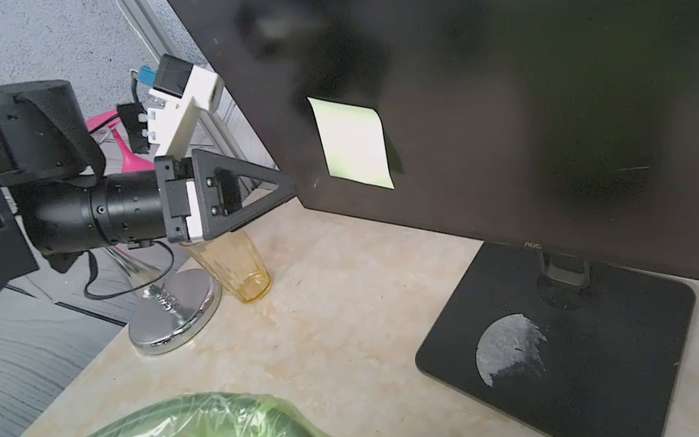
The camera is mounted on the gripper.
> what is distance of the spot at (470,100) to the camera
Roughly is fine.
Looks like 27cm.
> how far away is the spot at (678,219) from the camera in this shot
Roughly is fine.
23cm.
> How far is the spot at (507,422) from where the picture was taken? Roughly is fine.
Depth: 41cm.
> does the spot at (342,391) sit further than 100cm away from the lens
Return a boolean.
false
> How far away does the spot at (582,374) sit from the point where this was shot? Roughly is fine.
Looks like 39cm.
